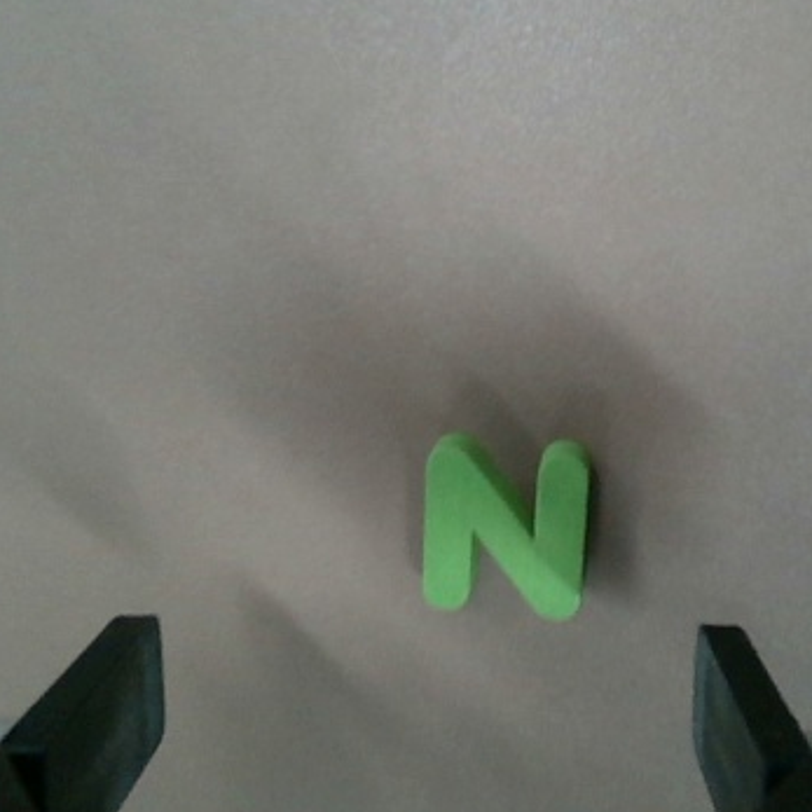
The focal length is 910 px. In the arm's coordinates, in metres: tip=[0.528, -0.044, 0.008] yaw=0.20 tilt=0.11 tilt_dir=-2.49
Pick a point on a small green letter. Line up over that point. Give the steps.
Small green letter: pixel (476, 506)
Going straight down, the gripper lands at: (442, 629)
Error right in the picture ≈ 0.009 m
Error up in the picture ≈ 0.028 m
Picture right, in the arm's axes = (cos(yaw), sin(yaw)) = (cos(0.20), sin(0.20)) = (0.980, 0.199)
Picture up, in the arm's axes = (-sin(yaw), cos(yaw)) = (-0.199, 0.980)
Move = error right · picture right + error up · picture up = 0.009 · (0.980, 0.199) + 0.028 · (-0.199, 0.980) = (0.003, 0.029) m
Goal = tip + move = (0.528, -0.044) + (0.003, 0.029) = (0.531, -0.015) m
Length of the move = √(0.003² + 0.029²) = 0.029 m
Already lined up (within 0.02 m)? 0.029 ≥ 0.02, so no
